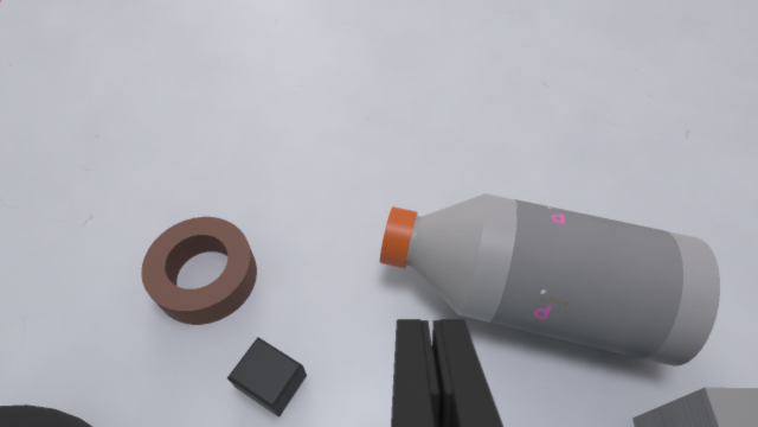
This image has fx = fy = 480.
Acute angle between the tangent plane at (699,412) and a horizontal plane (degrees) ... 90°
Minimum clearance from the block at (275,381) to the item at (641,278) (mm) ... 61 millimetres
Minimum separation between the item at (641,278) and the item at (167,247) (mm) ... 68 millimetres
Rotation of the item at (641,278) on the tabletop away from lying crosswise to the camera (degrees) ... 14°
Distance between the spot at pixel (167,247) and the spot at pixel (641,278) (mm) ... 230 millimetres
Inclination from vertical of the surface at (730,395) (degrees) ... 90°
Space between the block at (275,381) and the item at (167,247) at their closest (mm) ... 27 millimetres
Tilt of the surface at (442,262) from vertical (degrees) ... 33°
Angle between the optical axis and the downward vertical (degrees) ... 34°
